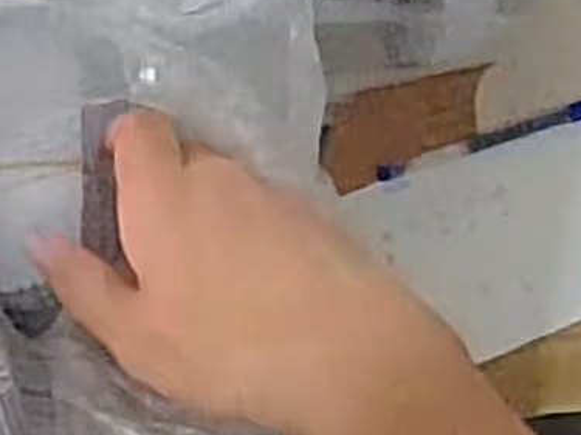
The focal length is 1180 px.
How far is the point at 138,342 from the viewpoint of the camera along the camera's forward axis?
379 mm

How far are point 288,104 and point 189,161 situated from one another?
0.206 ft

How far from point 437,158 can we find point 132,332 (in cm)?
27.5

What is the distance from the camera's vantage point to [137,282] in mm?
388

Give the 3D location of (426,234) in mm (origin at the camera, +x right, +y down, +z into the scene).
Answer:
(68, 8, 612)

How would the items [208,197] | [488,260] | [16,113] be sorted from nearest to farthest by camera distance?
[208,197] → [16,113] → [488,260]

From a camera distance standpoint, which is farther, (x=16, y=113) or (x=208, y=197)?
(x=16, y=113)

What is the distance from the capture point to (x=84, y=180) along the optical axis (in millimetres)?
456

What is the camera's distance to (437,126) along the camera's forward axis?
611mm

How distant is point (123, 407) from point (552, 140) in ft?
1.020

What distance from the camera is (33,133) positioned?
45.9 cm

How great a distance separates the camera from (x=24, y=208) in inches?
17.65

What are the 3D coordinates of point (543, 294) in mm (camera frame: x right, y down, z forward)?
(127, 39, 628)

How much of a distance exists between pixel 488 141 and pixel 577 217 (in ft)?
0.201

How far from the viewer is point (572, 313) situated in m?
0.630

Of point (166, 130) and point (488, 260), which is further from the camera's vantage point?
point (488, 260)

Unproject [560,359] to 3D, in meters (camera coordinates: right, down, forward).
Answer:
(0.134, 0.071, 0.624)

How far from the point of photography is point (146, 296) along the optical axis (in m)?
0.383

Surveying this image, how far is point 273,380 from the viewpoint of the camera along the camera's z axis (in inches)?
13.88

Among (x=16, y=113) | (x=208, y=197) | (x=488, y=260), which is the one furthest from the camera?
(x=488, y=260)

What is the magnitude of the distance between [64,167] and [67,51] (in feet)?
0.150
